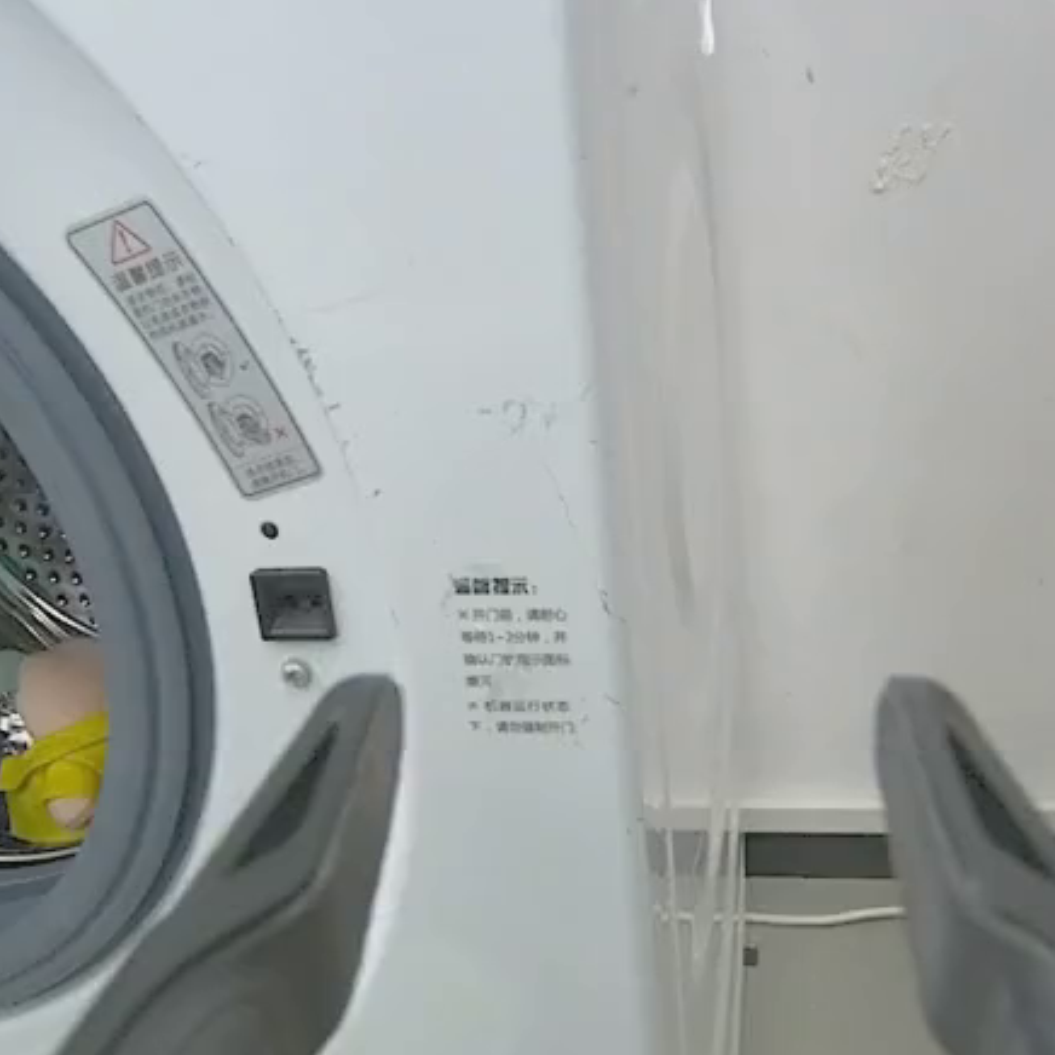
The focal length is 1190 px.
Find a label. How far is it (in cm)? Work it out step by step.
Position in the image: (127, 245)
Edges: (107, 216), (292, 485)
Size in the image = √((292 - 107)² + (485 - 216)²) = 326 px
Actual size ≈ 8.2 cm
Distance = focal length × actual size / size in the image = 1190 × 8.2 / 326 = 29.9 cm
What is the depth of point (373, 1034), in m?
0.379
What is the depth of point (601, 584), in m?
0.303
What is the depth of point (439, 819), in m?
0.341
